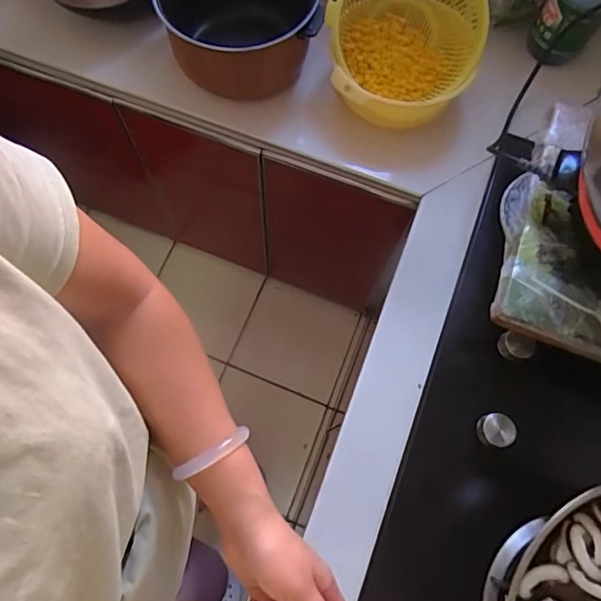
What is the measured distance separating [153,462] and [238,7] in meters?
0.738

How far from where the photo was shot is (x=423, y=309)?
798 millimetres

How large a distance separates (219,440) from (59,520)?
155mm

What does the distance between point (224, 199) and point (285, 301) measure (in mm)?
515

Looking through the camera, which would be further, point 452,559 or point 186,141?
point 186,141

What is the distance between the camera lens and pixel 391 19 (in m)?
0.745

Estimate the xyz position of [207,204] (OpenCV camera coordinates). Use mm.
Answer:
(-346, -356, 1788)

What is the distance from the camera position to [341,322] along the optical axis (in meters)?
1.455

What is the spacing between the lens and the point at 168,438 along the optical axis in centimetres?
39.9

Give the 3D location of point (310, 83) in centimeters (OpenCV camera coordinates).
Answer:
(1.4, -33.1, 73.3)

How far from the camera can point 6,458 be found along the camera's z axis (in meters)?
0.228

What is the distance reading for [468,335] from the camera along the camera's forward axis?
0.739 metres

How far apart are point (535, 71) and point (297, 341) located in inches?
35.47

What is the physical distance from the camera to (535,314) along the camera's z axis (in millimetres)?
560

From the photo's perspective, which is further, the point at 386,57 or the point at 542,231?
the point at 386,57

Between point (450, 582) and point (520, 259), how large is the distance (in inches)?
17.96

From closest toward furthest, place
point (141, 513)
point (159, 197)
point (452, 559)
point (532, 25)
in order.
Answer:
point (141, 513) → point (452, 559) → point (532, 25) → point (159, 197)

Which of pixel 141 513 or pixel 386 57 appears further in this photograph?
pixel 386 57

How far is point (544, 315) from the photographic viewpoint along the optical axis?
0.559 meters

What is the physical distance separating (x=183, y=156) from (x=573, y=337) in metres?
1.446

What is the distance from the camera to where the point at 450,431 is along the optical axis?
2.487ft

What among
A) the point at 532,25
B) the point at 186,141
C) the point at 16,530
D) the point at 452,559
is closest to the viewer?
the point at 16,530

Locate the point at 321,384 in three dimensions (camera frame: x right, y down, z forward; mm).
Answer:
(58, 232, 1391)
